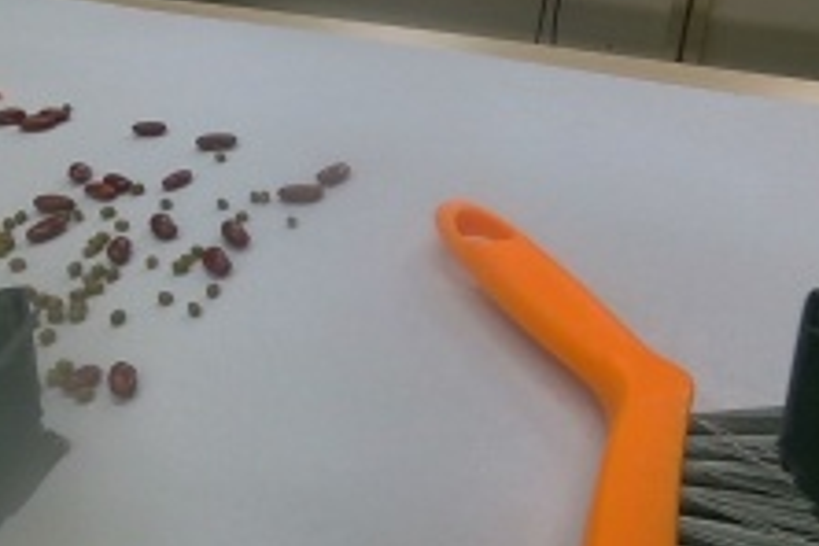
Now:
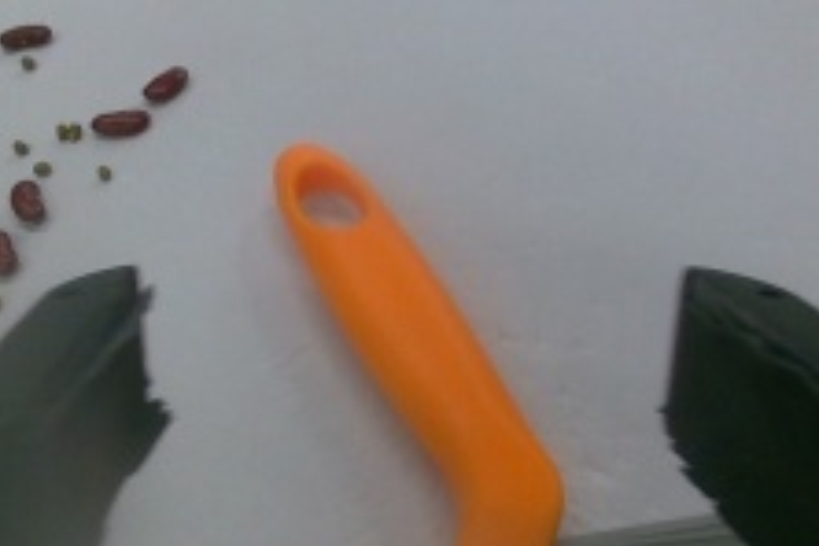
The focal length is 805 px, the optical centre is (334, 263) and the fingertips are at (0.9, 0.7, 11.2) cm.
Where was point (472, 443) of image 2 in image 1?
[617, 361]
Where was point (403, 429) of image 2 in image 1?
[555, 365]
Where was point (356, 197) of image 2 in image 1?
[501, 228]
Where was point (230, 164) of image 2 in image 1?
[390, 220]
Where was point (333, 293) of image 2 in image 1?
[490, 284]
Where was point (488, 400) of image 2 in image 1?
[625, 339]
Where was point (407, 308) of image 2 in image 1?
[553, 286]
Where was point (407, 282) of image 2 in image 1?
[551, 271]
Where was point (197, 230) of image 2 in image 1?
[370, 256]
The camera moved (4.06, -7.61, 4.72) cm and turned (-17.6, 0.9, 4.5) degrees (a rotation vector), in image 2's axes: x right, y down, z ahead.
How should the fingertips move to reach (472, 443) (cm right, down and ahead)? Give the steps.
Same point in image 1: (617, 361)
Lens distortion: small
Without the rotation = (617, 361) rotated by (17.6, -0.9, -4.5) degrees = (604, 89)
Disparity in y = 89 − 443 = -354 px
Pixels from centre = 89 − 263 = -174 px
Depth = (focal length × move down − pixels from centre × move ahead) ÷ disparity = (805 × (-7.61) − (-174) × 4.72) ÷ (-354) = (-6126.05 − (-821.28)) ÷ (-354) = -5304.77 ÷ (-354) = 15.0 cm
Right of the camera = (x − centre x) × depth ÷ focal length = (472 − 334) × 15.0 ÷ 805 = 2.6 cm
Down from the camera = (y − centre y) × depth ÷ focal length = (443 − 263) × 15.0 ÷ 805 = 3.4 cm
From the fingertips = (right, down, depth) − fingertips = (2.6, 3.4, 15.0) − (0.9, 0.7, 11.2) = (1.7, 2.7, 3.8) cm
Between the fingers? no
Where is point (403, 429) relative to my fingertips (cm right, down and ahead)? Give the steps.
Same point in image 1: (555, 365)
Lens distortion: small
Without the rotation = (555, 365) rotated by (17.6, -0.9, -4.5) degrees = (541, 98)
Disparity in y = 98 − 429 = -331 px
Pixels from centre = 98 − 263 = -165 px
Depth = (focal length × move down − pixels from centre × move ahead) ÷ disparity = (805 × (-7.61) − (-165) × 4.72) ÷ (-331) = (-6126.05 − (-778.8)) ÷ (-331) = -5347.25 ÷ (-331) = 16.2 cm
Right of the camera = (x − centre x) × depth ÷ focal length = (403 − 334) × 16.2 ÷ 805 = 1.4 cm
Down from the camera = (y − centre y) × depth ÷ focal length = (429 − 263) × 16.2 ÷ 805 = 3.3 cm
From the fingertips = (right, down, depth) − fingertips = (1.4, 3.3, 16.2) − (0.9, 0.7, 11.2) = (0.5, 2.6, 5.0) cm
Between the fingers? no
